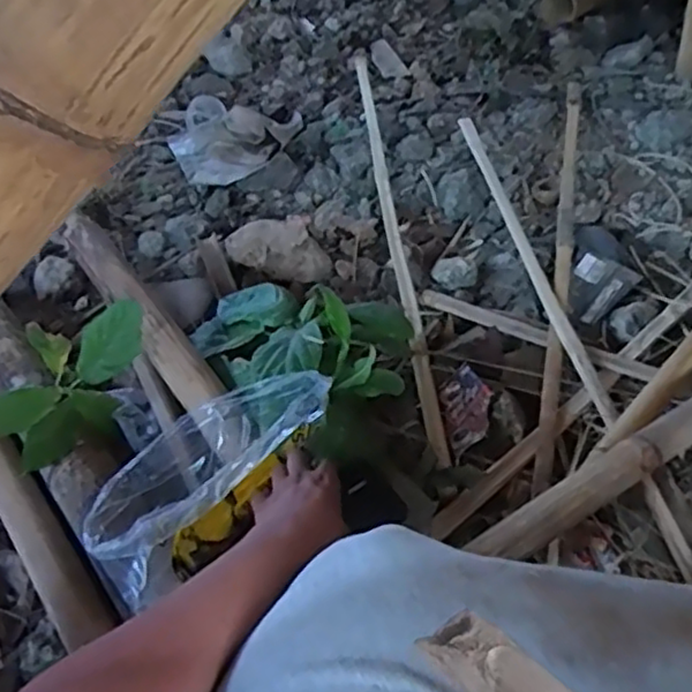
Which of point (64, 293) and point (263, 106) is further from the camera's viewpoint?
point (263, 106)

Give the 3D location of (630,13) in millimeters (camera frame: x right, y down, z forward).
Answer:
(610, -714, 1571)

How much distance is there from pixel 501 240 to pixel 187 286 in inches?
19.59

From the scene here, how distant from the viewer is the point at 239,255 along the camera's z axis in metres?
1.089

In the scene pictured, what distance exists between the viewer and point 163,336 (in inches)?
34.48

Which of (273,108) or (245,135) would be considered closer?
(245,135)

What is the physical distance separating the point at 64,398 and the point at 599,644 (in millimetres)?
613

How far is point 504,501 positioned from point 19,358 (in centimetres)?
62.1

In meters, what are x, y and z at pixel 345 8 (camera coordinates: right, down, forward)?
(-0.001, -0.831, 1.801)

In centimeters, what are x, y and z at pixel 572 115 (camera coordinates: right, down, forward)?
(40.8, -41.5, 131.8)

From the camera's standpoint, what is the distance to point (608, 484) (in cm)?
72.5

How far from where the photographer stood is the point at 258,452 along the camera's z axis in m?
0.694

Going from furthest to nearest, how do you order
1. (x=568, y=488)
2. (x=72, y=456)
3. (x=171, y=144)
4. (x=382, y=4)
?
(x=382, y=4)
(x=171, y=144)
(x=72, y=456)
(x=568, y=488)

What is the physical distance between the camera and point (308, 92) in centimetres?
152.2

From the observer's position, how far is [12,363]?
0.925 m

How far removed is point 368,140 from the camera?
4.349ft

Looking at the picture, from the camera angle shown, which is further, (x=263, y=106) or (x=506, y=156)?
(x=263, y=106)

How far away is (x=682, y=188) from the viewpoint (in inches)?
46.82

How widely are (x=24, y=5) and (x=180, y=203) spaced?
1.179 m

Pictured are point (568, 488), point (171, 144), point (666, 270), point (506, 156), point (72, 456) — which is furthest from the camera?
point (171, 144)

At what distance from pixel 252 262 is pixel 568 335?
46.5 centimetres

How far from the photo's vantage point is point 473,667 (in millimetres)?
310

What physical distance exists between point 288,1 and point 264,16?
0.362 feet
